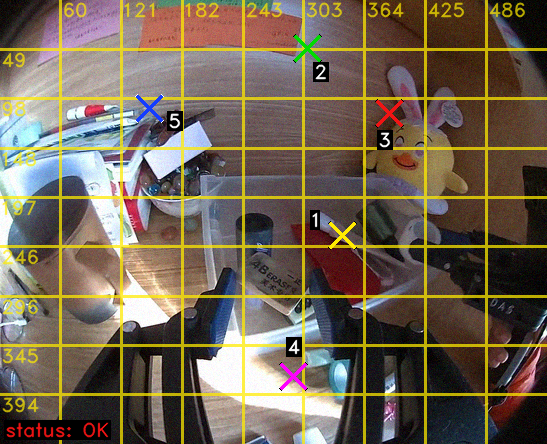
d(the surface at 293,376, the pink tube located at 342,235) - 17.5 cm
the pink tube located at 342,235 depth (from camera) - 25.5 cm
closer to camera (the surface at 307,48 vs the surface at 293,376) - the surface at 293,376
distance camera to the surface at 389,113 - 33.4 cm
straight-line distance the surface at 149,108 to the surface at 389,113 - 42.0 cm
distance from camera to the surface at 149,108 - 21.4 cm
